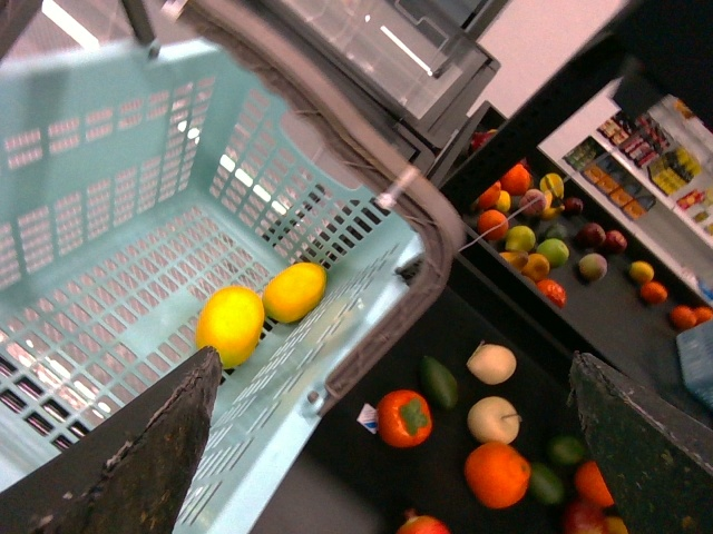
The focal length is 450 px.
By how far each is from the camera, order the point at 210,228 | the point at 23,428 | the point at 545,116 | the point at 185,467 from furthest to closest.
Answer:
the point at 545,116 → the point at 210,228 → the point at 23,428 → the point at 185,467

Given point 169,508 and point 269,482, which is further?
point 269,482

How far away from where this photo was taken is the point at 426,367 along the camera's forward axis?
0.79 meters

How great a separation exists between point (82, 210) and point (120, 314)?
0.10 meters

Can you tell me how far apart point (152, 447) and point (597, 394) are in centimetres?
8.4

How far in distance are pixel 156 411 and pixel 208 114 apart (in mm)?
413

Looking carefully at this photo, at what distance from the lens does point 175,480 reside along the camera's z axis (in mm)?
82

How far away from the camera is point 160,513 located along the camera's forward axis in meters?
0.08

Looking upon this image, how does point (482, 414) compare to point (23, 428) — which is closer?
point (23, 428)

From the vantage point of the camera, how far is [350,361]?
0.24 m

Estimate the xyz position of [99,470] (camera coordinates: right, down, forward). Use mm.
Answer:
(-37, 28, 63)

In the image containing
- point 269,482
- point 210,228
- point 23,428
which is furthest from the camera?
point 210,228

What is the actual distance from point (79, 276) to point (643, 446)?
1.507 feet

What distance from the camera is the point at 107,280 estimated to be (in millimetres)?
428

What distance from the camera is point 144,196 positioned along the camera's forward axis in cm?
44.3

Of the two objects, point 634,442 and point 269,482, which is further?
point 269,482

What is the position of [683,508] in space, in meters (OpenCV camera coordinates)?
(0.052, 0.038, 0.070)

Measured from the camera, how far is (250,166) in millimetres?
486

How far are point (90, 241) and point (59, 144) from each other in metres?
0.13

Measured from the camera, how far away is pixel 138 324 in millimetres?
423

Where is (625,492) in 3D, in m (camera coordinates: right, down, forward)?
(0.051, 0.042, 0.083)

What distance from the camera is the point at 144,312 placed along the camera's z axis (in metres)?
0.43

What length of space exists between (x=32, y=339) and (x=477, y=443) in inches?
27.14
